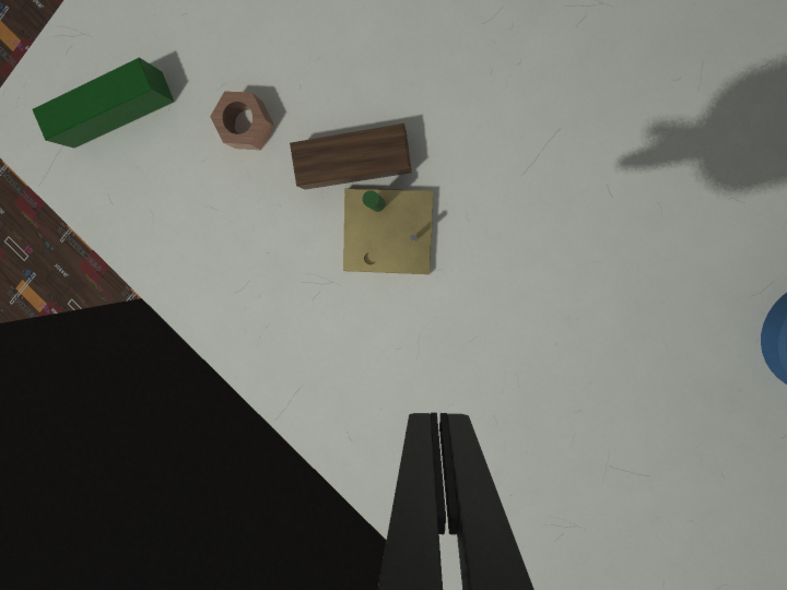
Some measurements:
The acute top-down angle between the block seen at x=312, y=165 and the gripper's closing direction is 8 deg.
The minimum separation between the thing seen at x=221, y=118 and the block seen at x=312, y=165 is 2.7 centimetres.
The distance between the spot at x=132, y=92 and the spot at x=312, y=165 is 14.9 centimetres.
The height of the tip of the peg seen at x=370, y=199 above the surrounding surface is 3.6 centimetres.
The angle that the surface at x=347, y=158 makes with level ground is 0 deg.
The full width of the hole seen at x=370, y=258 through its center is 1.0 centimetres.
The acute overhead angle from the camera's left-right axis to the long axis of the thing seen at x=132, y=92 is 21 deg.
